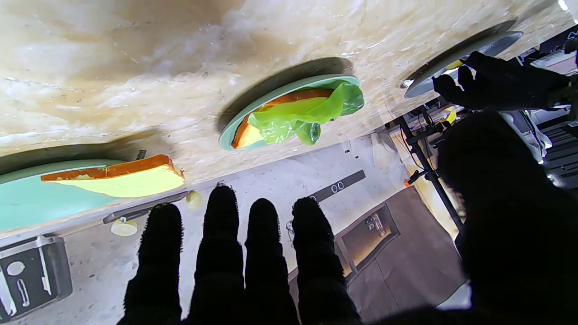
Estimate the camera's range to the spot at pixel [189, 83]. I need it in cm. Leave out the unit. 18.6
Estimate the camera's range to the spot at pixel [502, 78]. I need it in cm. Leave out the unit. 35.4
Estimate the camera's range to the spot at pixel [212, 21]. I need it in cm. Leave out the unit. 13.8
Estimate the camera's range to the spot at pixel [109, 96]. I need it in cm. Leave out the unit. 16.5
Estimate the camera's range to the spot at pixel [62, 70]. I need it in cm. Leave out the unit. 12.9
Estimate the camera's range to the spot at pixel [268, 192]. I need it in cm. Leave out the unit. 74.4
